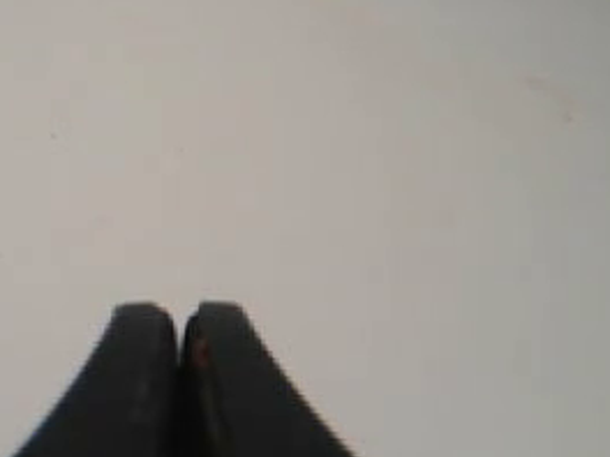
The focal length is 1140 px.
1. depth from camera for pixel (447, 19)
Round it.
Approximately 0.57 m.
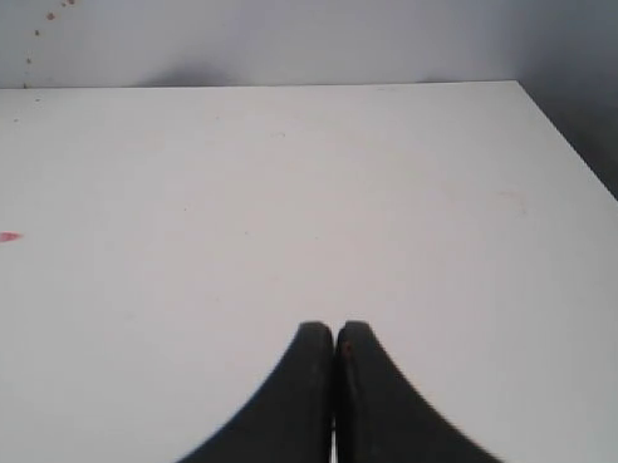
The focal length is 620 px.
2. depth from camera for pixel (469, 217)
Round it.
Approximately 0.48 m.
